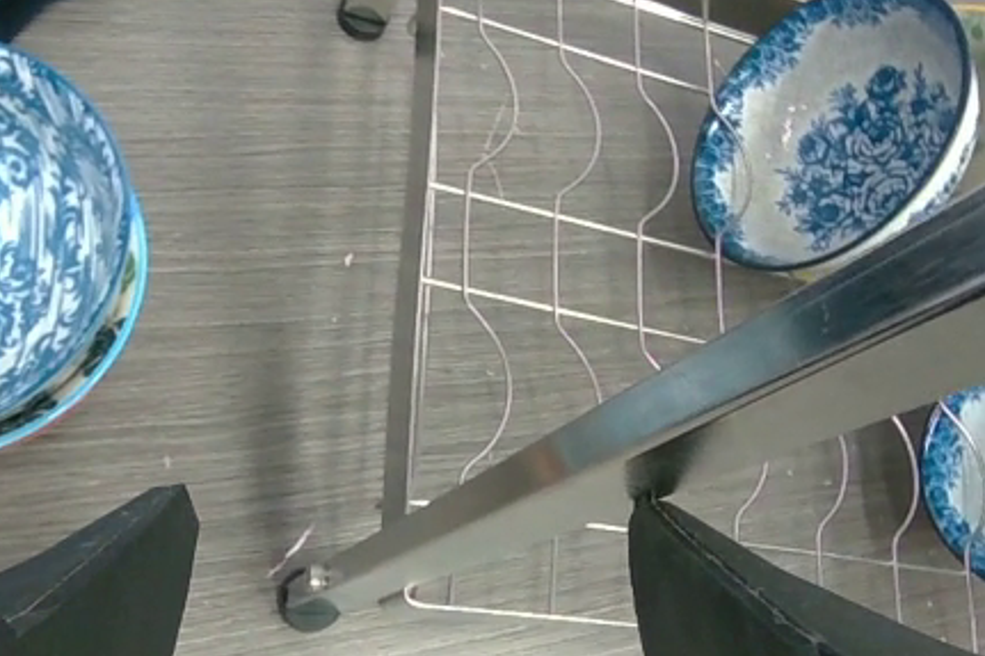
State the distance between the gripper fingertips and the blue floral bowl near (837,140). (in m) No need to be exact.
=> 0.31 meters
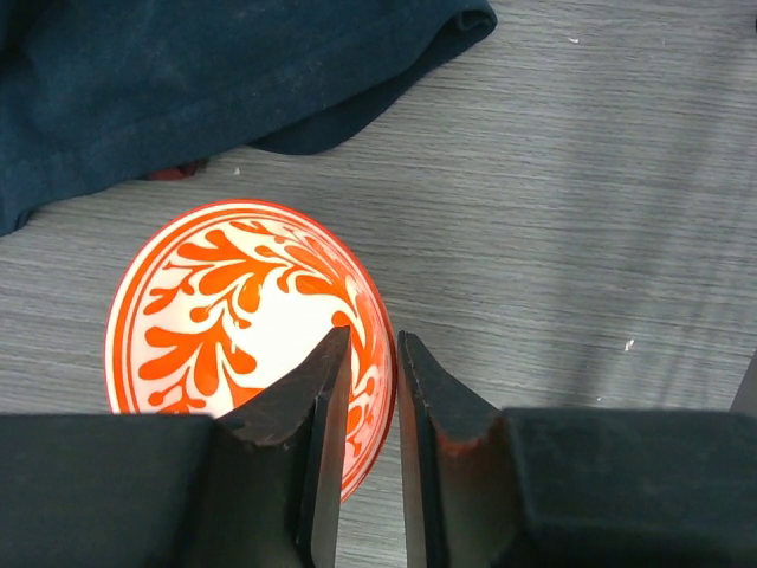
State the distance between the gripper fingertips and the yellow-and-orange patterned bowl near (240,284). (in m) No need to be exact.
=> 0.05 meters
